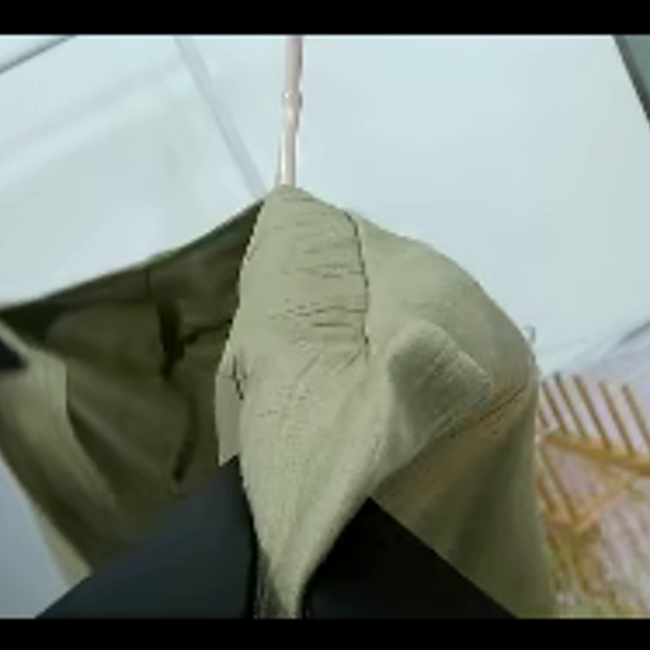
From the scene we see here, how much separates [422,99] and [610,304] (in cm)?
43.9

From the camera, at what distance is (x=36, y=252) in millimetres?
1089

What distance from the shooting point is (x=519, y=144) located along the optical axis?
4.046 ft

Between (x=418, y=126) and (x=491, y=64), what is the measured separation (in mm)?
141

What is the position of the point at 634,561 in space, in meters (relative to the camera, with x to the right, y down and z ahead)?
(0.270, 0.207, 0.708)

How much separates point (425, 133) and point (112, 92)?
1.483 feet

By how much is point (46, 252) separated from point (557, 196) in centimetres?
76.4

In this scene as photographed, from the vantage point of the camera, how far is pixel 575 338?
1283mm

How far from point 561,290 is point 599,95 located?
0.965 feet

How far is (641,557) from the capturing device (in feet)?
2.327

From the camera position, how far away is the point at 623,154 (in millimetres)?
1272

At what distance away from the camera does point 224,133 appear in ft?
3.685

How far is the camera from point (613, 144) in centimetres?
126.6

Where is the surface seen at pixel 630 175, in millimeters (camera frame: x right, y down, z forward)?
(469, -229, 1280)

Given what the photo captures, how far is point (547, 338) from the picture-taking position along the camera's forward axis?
4.193ft

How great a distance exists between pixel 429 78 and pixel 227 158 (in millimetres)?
319

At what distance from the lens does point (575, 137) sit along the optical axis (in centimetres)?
125.0

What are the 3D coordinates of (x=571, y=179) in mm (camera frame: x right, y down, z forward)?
(374, -221, 1256)
